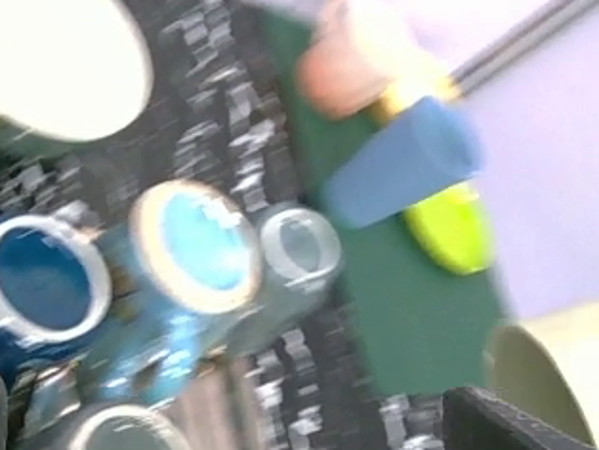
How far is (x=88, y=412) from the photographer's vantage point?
348mm

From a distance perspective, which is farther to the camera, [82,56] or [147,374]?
[82,56]

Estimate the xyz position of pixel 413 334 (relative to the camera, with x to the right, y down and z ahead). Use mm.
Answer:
(109, 108, 727)

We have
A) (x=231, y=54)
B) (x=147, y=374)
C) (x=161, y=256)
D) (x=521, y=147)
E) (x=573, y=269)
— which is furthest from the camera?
(x=521, y=147)

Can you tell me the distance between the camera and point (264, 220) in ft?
1.552

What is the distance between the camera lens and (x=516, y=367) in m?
0.250

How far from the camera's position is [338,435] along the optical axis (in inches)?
23.19

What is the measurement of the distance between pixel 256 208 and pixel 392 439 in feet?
0.759

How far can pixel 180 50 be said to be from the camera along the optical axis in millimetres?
687

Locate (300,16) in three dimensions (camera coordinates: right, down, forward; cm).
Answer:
(-0.1, -23.4, 87.3)

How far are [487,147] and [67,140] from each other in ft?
2.327

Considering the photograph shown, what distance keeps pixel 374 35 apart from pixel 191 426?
47.6 centimetres

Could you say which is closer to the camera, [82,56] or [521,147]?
[82,56]

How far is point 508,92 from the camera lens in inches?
40.65

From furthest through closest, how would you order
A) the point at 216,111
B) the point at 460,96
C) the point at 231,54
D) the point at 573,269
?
the point at 460,96, the point at 573,269, the point at 231,54, the point at 216,111

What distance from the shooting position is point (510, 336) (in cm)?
24.3

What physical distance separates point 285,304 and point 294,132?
12.60 inches

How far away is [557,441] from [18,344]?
292 millimetres

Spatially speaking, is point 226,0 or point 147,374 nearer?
point 147,374

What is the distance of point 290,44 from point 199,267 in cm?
47.9

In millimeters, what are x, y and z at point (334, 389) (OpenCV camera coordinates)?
(29, 137, 612)

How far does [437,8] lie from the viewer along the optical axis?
95.8 cm

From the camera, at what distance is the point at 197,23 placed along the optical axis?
72.4 centimetres
